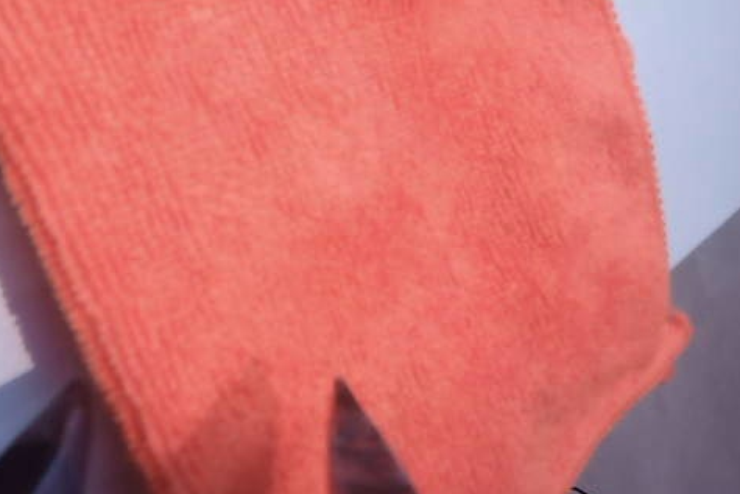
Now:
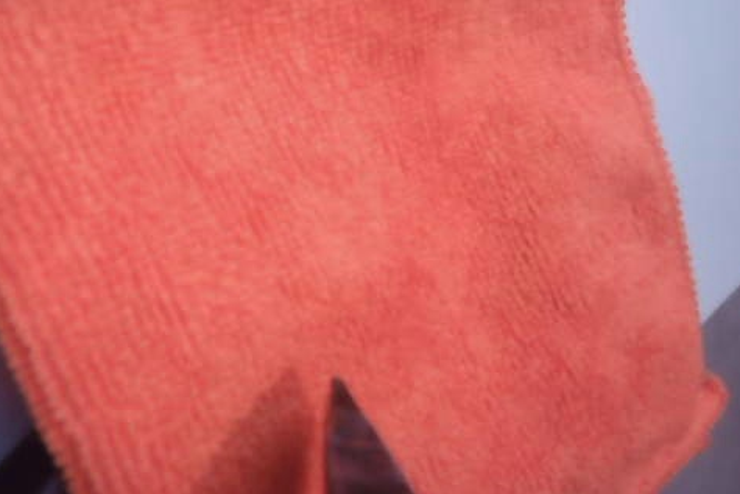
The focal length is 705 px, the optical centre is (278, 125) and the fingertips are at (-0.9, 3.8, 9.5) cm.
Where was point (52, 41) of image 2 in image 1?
out of view
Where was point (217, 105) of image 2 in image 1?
[225, 36]
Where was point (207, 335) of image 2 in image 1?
[210, 241]
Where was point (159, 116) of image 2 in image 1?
[172, 43]
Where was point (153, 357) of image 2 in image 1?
[162, 255]
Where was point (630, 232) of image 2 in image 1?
[605, 173]
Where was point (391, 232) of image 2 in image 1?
[383, 163]
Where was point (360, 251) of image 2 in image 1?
[353, 178]
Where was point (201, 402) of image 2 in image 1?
[204, 297]
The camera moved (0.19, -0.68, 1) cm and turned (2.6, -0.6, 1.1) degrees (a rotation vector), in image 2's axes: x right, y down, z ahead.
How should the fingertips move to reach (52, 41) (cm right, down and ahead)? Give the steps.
In image 1: out of view, so can't triangulate
Estimated depth: about 10.1 cm
Right of the camera = (x - centre x) * depth / focal length = (52 - 278) * 10.1 / 705 = -3.2 cm
Down from the camera = (y - centre y) * depth / focal length = (41 - 125) * 10.1 / 705 = -1.2 cm
From the fingertips = (right, down, depth) - fingertips = (-3.2, -1.2, 10.1) - (-0.9, 3.8, 9.5) = (-2.3, -5.0, 0.6) cm
Between the fingers? no
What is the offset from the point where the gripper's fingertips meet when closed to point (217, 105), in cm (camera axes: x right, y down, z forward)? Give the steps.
In image 1: (225, 36)
Lens distortion: small
Without the rotation = (225, 36) rotated by (-2.6, 0.6, -1.1) degrees = (231, 69)
Shift in y = 69 - 105 = -36 px
Pixels from centre = 69 - 125 = -56 px
Depth = (focal length * move down - pixels from centre * move ahead) / shift = (705 * (-0.68) - (-56) * 1) / (-36) = (-479.4 - (-56)) / (-36) = -423.4 / (-36) = 11.8 cm
Right of the camera = (x - centre x) * depth / focal length = (217 - 278) * 11.8 / 705 = -1.0 cm
Down from the camera = (y - centre y) * depth / focal length = (105 - 125) * 11.8 / 705 = -0.3 cm
From the fingertips = (right, down, depth) - fingertips = (-1.0, -0.3, 11.8) - (-0.9, 3.8, 9.5) = (-0.1, -4.1, 2.3) cm
Between the fingers? no
